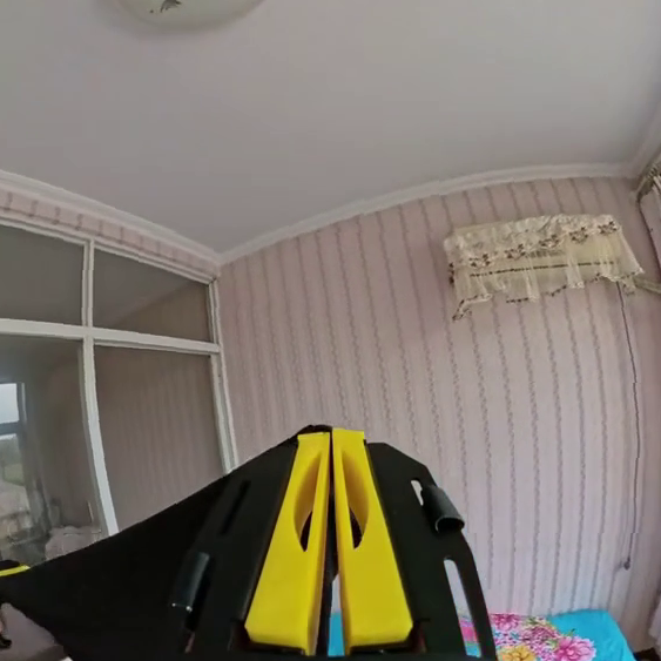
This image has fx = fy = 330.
1. If I'm looking through this camera, how far away is the spot at (375, 339)? Tell me briefly.
In this image, the depth of the spot at (375, 339) is roughly 1.72 m.
2. If I'm looking through this camera, how far away is the spot at (613, 345)? Tell me briefly.
From where the picture was taken, the spot at (613, 345) is about 1.31 m away.
3. Any idea how far the spot at (613, 345) is from the spot at (325, 344)? Tell me briefly.
The straight-line distance between the spot at (613, 345) and the spot at (325, 344) is 1.51 m.
4. Estimate the camera's range to the spot at (46, 294). Tell me briefly.
The range from the camera to the spot at (46, 294) is 1.06 m.
5. How far is the spot at (463, 260) to the spot at (135, 304)? Tell me briefly.
The straight-line distance between the spot at (463, 260) and the spot at (135, 304) is 1.55 m.
6. How far does the camera sit from the spot at (325, 344)? Tell me briefly.
Looking through the camera, the spot at (325, 344) is about 1.82 m away.
7. From where this photo was taken, how far away is the spot at (463, 260)? Tell me briefly.
From where the picture was taken, the spot at (463, 260) is about 1.36 m away.
8. Looking at this photo, what's the depth of the spot at (352, 321)? Tell me briefly.
The range from the camera to the spot at (352, 321) is 1.78 m.
